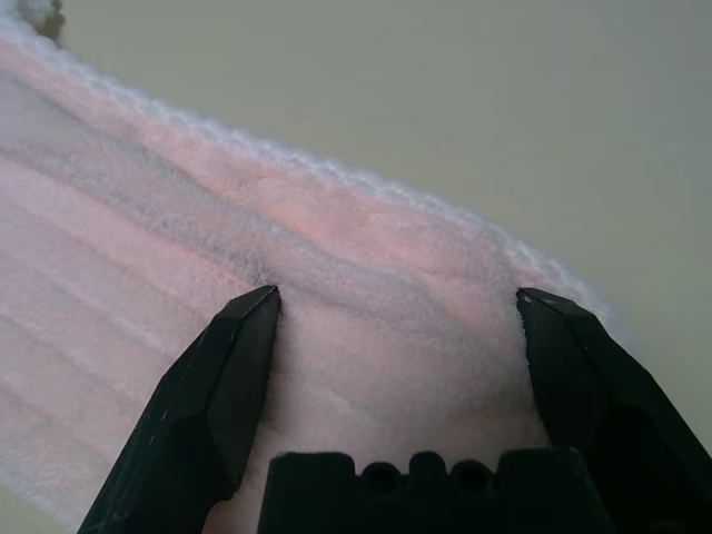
the spot at pixel (381, 181) z distance from camera	133 millimeters
depth reading for the spot at pixel (382, 170)	150 millimeters
farther one between the spot at pixel (151, 147) and the spot at pixel (610, 385)	the spot at pixel (151, 147)
relative depth the spot at pixel (175, 353) wrt the spot at pixel (344, 486)	50 millimeters
the spot at pixel (422, 382) depth	111 millimeters
direct distance the spot at pixel (175, 353)–the spot at pixel (381, 181)	75 millimeters
